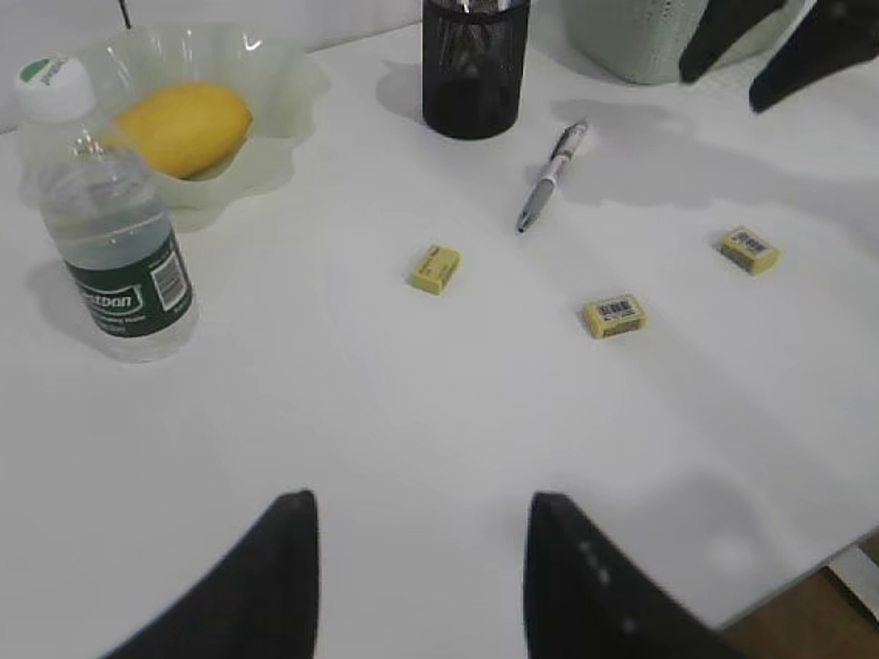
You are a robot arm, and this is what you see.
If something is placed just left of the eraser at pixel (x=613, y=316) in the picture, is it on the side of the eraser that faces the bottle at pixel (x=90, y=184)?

yes

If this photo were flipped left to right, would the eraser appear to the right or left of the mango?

left

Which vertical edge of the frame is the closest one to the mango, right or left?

left

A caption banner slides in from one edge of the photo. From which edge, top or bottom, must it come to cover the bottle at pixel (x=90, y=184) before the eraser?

top

